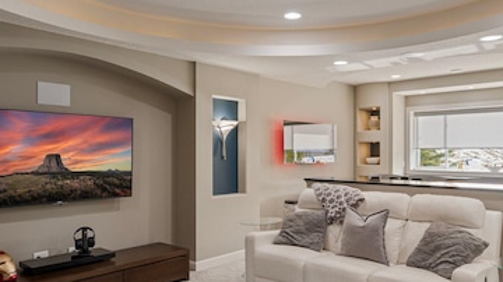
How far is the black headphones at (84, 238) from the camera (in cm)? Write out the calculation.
Endpoints: (84, 226), (84, 254)
Real span ~ 27.9 cm
Span in the image = 254 - 226 = 28 px
Focal length ~ 420 px
Distance from the camera = focal length * real span / span in the image = 420 * 27.9 / 28 = 418.5 cm
